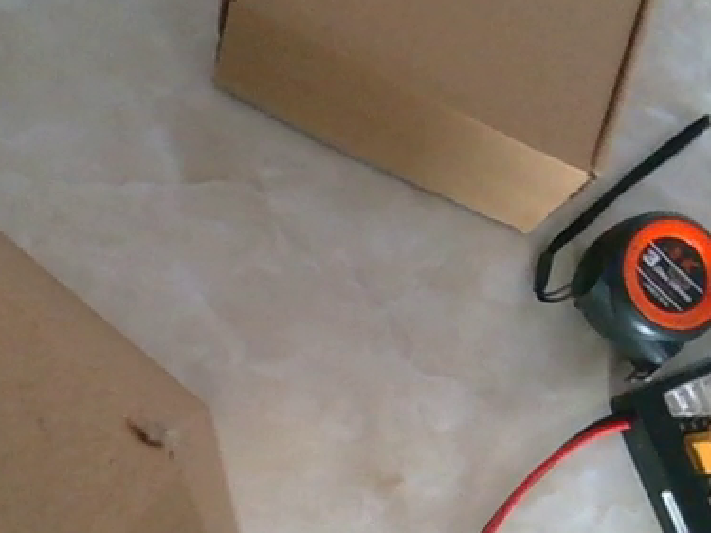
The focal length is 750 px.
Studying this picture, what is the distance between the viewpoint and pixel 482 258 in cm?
32.2

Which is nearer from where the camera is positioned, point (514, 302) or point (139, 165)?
point (139, 165)

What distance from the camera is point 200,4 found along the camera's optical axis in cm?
32.4

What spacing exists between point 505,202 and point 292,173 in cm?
8.8

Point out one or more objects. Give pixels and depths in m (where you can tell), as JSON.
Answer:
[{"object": "orange-and-black tape measure", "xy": [656, 285], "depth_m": 0.298}, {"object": "red-and-black cable", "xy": [505, 503]}]

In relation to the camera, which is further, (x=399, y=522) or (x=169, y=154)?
(x=169, y=154)

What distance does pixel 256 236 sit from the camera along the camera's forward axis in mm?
299

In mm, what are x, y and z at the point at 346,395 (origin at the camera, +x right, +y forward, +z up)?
(-4, 289, -50)

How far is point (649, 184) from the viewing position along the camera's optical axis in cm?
35.6

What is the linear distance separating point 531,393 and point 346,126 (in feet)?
0.436

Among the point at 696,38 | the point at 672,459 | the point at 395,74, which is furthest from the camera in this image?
the point at 696,38

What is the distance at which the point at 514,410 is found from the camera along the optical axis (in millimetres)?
305

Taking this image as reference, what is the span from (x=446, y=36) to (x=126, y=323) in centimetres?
16.0

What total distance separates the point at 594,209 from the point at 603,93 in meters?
0.058

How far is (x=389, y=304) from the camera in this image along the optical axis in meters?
0.305

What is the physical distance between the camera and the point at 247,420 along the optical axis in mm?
276

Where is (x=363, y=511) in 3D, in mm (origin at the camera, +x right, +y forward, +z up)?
(3, 277, -93)

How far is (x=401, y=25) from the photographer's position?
28.3 centimetres
